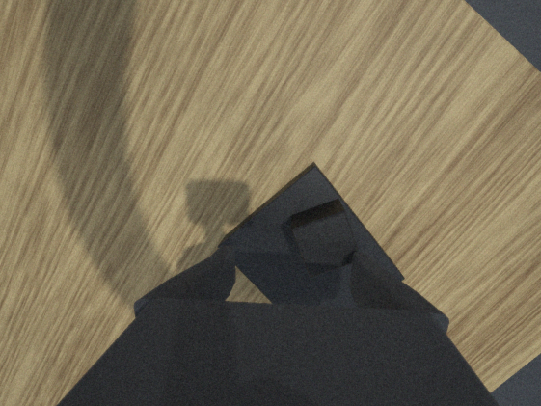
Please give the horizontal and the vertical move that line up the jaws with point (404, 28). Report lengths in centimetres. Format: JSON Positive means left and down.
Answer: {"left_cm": -6.6, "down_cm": -13.1}
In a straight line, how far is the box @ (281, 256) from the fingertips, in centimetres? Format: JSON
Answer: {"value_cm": 3.8}
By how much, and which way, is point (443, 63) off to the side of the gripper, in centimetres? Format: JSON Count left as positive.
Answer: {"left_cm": -9.2}
